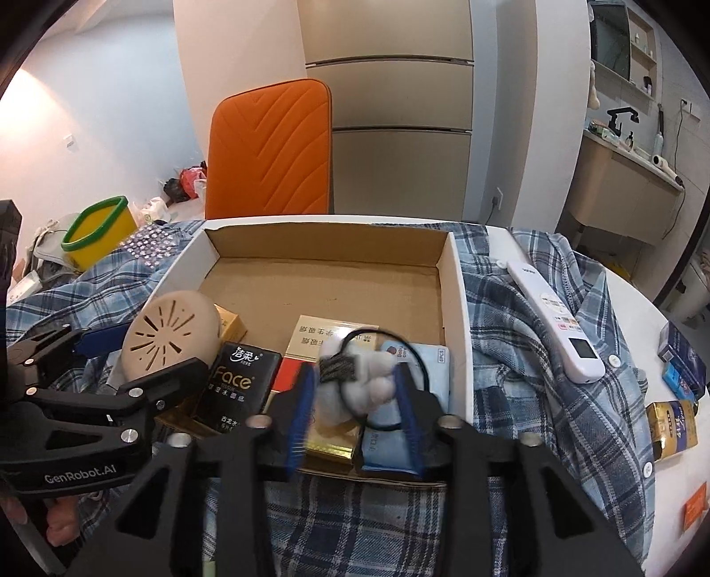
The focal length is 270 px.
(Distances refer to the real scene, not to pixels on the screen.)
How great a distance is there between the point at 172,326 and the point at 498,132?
1.406 m

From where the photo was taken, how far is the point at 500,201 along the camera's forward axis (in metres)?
1.076

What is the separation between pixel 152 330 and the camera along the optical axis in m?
0.137

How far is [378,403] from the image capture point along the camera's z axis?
4.71 inches

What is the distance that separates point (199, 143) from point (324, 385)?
5.941 feet

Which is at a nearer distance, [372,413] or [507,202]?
[372,413]

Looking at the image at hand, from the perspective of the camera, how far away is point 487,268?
0.773 ft

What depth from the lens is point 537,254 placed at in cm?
23.8

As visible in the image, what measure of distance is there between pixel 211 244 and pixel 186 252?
0.113ft

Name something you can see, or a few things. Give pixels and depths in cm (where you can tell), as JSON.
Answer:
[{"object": "yellow bin", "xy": [96, 231]}, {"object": "black tissue pack", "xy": [240, 386], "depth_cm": 15.1}, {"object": "blue plaid shirt", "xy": [533, 355], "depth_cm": 15.6}, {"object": "white remote", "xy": [555, 320], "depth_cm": 15.8}, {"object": "orange chair", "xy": [271, 147], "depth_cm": 44.7}, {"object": "white plush tooth toy", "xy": [355, 386], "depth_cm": 12.4}]

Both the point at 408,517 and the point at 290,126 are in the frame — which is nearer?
the point at 408,517

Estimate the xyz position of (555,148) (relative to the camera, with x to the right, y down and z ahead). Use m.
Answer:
(0.741, -0.556, 0.686)

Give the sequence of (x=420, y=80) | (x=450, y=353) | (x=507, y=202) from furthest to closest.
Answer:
(x=507, y=202)
(x=420, y=80)
(x=450, y=353)

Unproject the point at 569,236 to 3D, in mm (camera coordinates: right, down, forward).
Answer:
(1334, -390, 1273)

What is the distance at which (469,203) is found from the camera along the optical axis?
4.581 feet

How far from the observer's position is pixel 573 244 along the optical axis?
4.179 ft

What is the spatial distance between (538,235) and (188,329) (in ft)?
1.124

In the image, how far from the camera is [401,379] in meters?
0.106
